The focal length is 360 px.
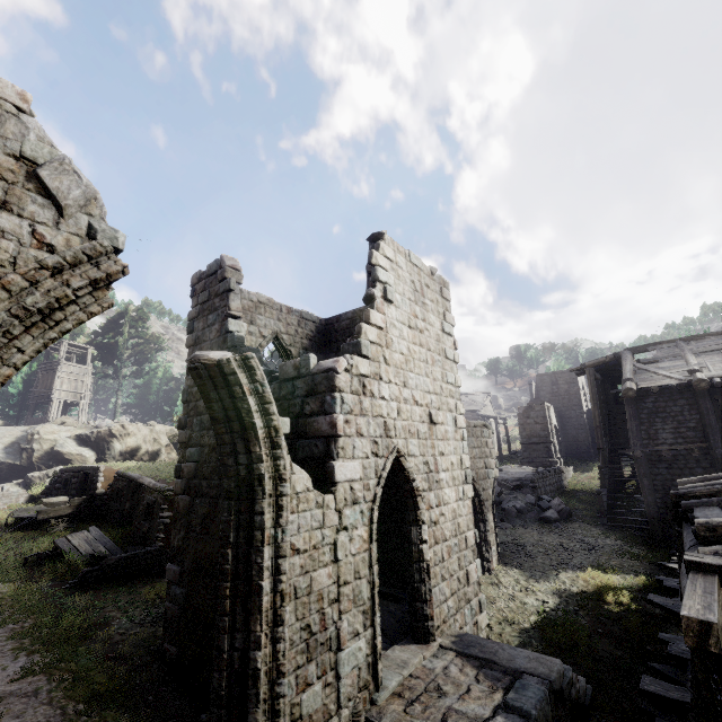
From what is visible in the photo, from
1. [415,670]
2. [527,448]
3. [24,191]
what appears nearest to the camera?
[24,191]

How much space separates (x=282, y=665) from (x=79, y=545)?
14.7m

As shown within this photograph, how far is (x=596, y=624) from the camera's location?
35.0 feet

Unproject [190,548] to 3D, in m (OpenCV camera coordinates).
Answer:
(-4.22, 4.64, 8.91)

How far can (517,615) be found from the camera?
36.4 ft

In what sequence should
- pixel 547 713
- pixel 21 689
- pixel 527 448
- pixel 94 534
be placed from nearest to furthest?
pixel 547 713, pixel 21 689, pixel 94 534, pixel 527 448

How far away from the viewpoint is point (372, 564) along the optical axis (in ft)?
22.0

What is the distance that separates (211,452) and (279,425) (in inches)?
184

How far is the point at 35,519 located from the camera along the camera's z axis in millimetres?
17875

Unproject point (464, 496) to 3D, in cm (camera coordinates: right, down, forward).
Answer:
(295, 389, 1033)

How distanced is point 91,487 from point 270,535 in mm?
23774

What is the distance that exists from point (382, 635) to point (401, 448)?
4.38 meters

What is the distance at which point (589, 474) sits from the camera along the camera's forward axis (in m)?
31.8

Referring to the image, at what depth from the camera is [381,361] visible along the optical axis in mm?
8312

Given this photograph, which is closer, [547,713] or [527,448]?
[547,713]

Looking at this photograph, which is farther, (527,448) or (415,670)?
(527,448)

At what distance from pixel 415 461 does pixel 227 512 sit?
15.8 ft

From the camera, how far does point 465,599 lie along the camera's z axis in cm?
932

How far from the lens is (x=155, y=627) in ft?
33.8

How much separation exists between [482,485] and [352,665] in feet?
32.5

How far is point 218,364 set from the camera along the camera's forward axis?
512cm

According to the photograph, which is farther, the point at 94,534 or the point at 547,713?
the point at 94,534

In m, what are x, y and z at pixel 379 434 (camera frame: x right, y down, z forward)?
(0.40, 1.58, 7.71)
